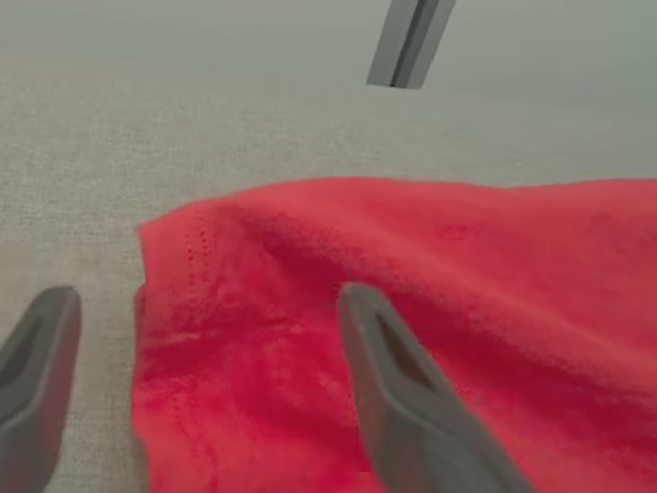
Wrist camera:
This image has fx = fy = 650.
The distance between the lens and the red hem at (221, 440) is 16.3 centimetres.
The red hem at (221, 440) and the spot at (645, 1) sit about 74.3 centimetres from each other.
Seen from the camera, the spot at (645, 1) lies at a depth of 73.5 centimetres.
